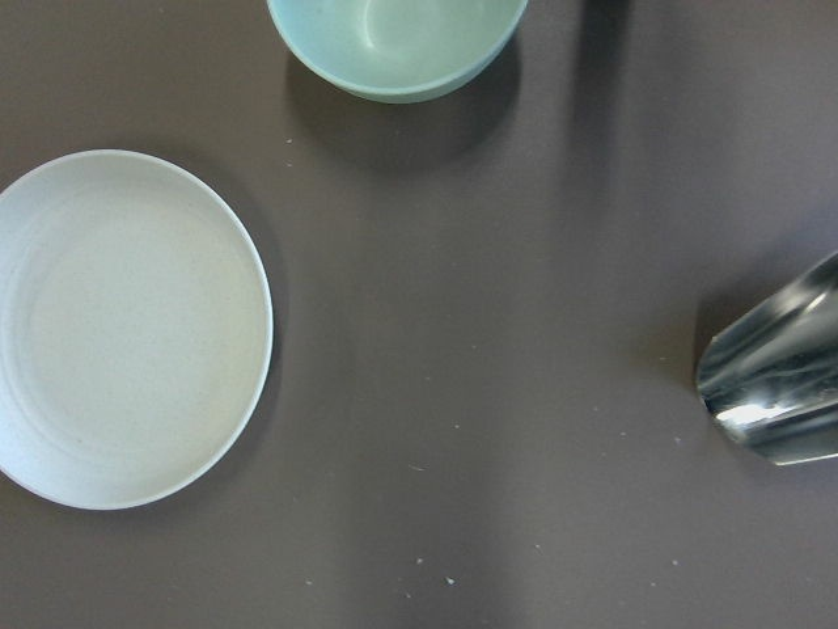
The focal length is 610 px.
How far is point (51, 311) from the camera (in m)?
0.369
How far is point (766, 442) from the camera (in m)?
0.307
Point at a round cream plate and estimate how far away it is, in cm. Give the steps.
Location: (138, 321)
Edges: (136, 153), (136, 505)
Size in pixels = 505 - 153 = 352 px
True size ~ 19.8 cm
Depth = focal length * true size / size in pixels = 610 * 19.8 / 352 = 34.3 cm
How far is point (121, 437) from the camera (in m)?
0.359
